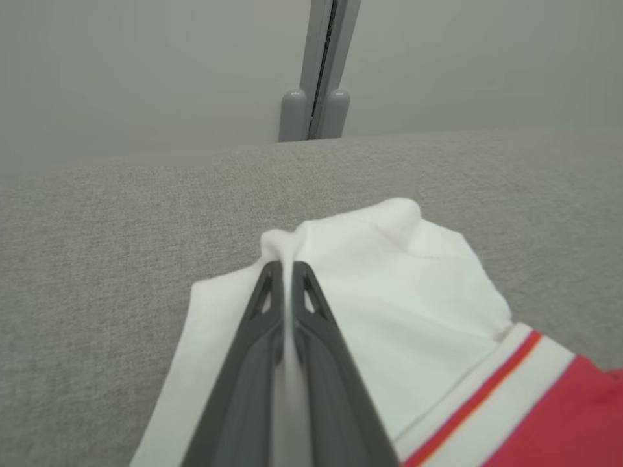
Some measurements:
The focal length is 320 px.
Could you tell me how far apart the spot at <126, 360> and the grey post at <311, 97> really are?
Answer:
Roughly 50.7 centimeters.
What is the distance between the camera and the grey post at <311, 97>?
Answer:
Roughly 52.7 centimeters.
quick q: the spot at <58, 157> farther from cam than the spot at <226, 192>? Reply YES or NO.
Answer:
YES.
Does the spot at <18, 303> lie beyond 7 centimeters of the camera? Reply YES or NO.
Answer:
YES.
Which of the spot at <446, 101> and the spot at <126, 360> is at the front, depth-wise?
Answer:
The spot at <126, 360>.
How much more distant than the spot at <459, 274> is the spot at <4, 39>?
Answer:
Roughly 18.1 centimeters.
